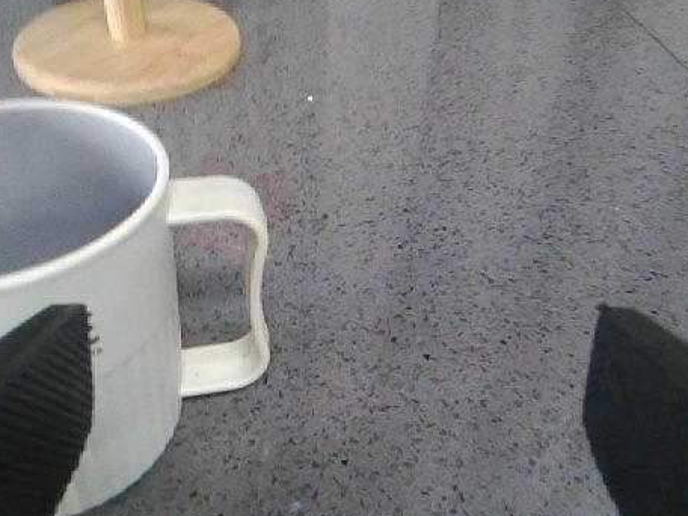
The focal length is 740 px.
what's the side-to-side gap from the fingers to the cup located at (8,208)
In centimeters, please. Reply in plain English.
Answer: Roughly 10.7 centimeters to the left.
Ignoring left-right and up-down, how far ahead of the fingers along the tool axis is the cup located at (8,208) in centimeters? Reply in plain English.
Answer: 11.5 centimeters in the pointing direction.
